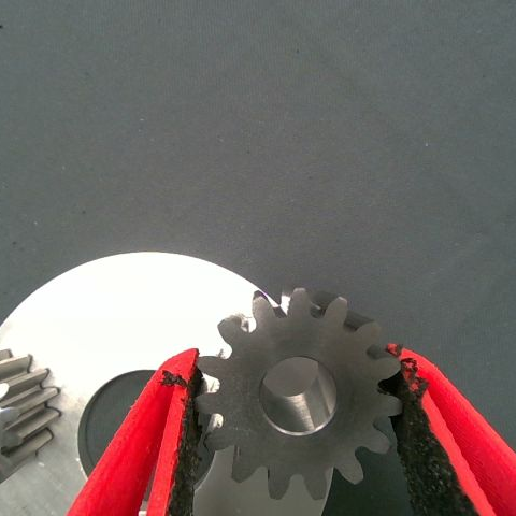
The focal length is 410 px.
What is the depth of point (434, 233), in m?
0.165
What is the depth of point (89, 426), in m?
0.155
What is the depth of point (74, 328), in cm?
15.1
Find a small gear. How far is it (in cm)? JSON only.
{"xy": [289, 421], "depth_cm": 8.4}
